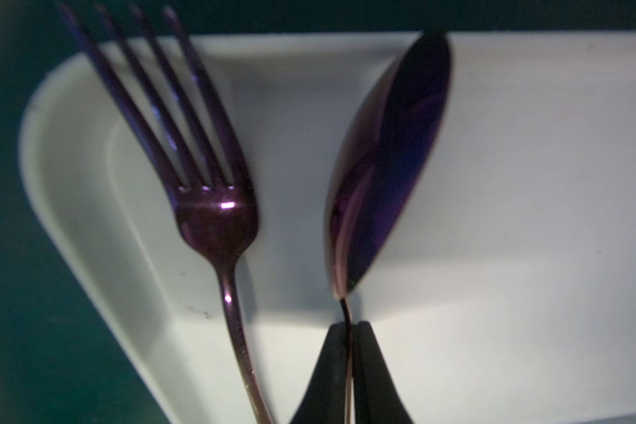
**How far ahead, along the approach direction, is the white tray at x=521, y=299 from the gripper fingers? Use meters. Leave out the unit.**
0.018

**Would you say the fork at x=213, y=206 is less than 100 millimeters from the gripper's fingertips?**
Yes

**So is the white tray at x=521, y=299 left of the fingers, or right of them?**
right

